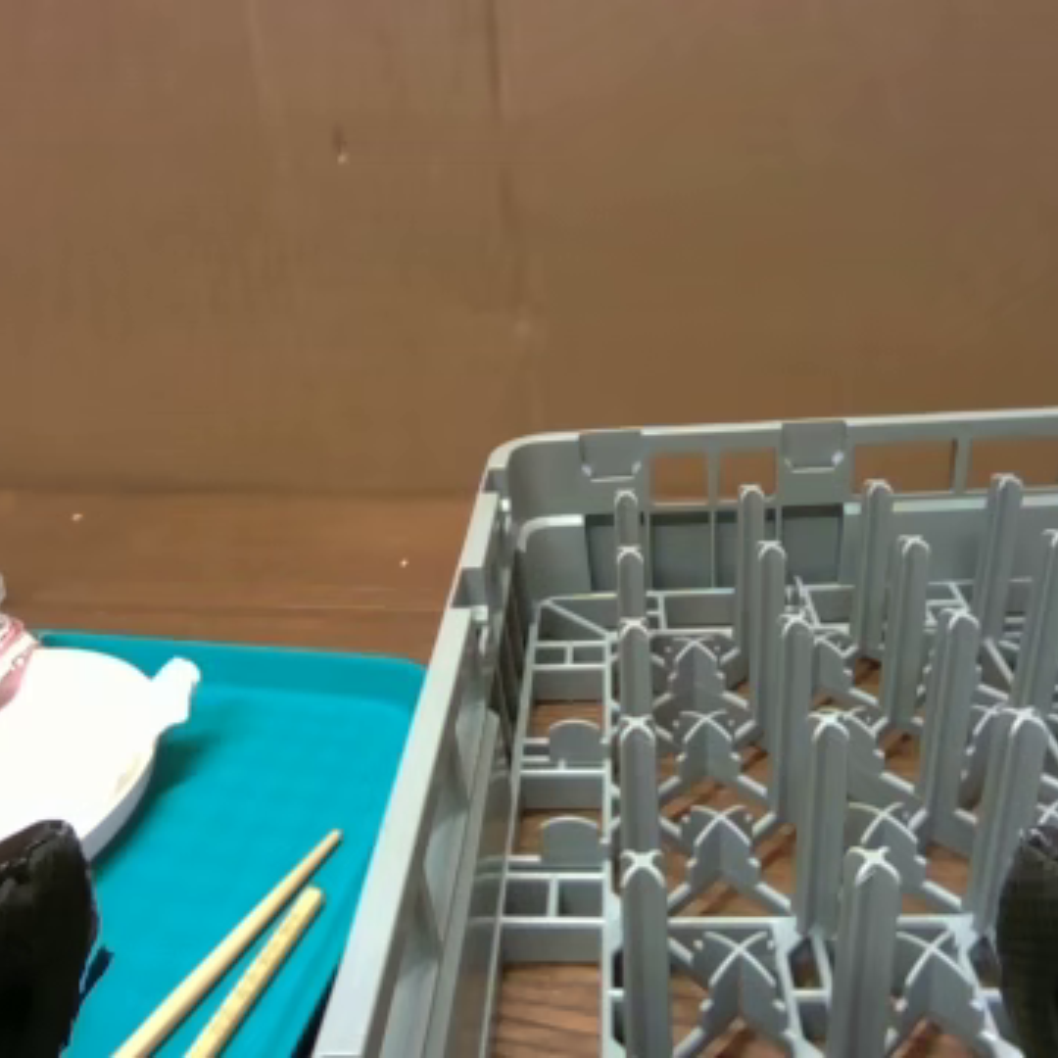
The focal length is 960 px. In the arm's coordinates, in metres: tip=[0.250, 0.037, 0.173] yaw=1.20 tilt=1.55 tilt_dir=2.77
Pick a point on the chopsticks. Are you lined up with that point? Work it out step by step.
Chopsticks: at (239, 938)
Going straight down, the gripper lands: below the picture
Offset right in the picture ≈ -0.114 m
Offset up in the picture ≈ 0.152 m
Picture right, in the arm's axes = (cos(yaw), sin(yaw)) = (cos(1.20), sin(1.20)) = (0.362, 0.932)
Picture up, in the arm's axes = (-sin(yaw), cos(yaw)) = (-0.932, 0.362)
Move = offset right × picture right + offset up × picture up = -0.114 × (0.362, 0.932) + 0.152 × (-0.932, 0.362) = (-0.183, -0.051) m
New position = tip + move = (0.250, 0.037) + (-0.183, -0.051) = (0.067, -0.014) m
Distance to move = √((-0.183)² + (-0.051)²) = 0.190 m
Lined up (within 0.02 m)? 0.190 ≥ 0.02, so no
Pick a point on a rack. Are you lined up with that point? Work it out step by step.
Rack: at (936, 733)
Going straight down, the gripper lands: below the picture
Offset right in the picture ≈ 0.122 m
Offset up in the picture ≈ 0.187 m
Picture right, in the arm's axes = (cos(yaw), sin(yaw)) = (cos(1.20), sin(1.20)) = (0.362, 0.932)
Picture up, in the arm's axes = (-sin(yaw), cos(yaw)) = (-0.932, 0.362)
Move = offset right × picture right + offset up × picture up = 0.122 × (0.362, 0.932) + 0.187 × (-0.932, 0.362) = (-0.130, 0.181) m
New position = tip + move = (0.250, 0.037) + (-0.130, 0.181) = (0.120, 0.218) m
Distance to move = √((-0.130)² + 0.181²) = 0.223 m
Lined up (within 0.02 m)? 0.223 ≥ 0.02, so no
